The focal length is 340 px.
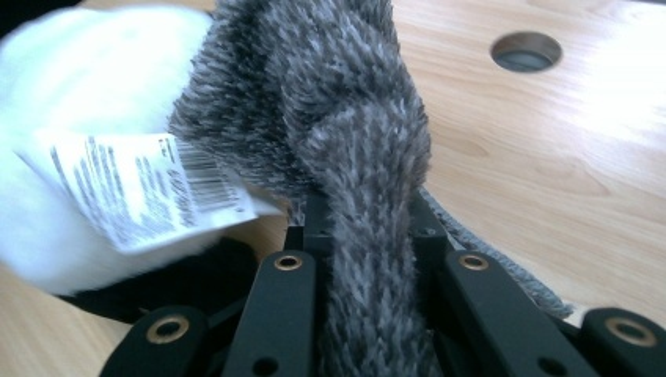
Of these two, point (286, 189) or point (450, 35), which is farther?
point (450, 35)

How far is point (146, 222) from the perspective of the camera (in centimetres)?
10.6

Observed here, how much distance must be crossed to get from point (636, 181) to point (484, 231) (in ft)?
0.298

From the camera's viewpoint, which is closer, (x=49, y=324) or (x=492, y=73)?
(x=49, y=324)

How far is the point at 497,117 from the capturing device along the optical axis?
235 millimetres

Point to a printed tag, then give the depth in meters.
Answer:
(142, 189), 0.109 meters

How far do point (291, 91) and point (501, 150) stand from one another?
0.595ft

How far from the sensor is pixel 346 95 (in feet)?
0.270

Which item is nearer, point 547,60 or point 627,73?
point 627,73

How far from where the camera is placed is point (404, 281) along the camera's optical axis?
0.229 feet

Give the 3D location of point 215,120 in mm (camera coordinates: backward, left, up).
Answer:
(-94, 32, 19)

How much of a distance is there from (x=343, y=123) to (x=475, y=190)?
0.504 ft

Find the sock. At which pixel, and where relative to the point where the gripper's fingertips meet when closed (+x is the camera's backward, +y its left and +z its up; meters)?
(369,236), offset (0.040, 0.001, -0.004)

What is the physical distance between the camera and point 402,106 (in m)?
0.081

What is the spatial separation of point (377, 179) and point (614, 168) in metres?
0.199

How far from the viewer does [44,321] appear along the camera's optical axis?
218mm

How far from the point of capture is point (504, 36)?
0.277 m

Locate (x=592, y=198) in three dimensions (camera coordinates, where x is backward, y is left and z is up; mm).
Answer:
(-192, -148, -6)

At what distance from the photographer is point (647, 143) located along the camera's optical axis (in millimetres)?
203
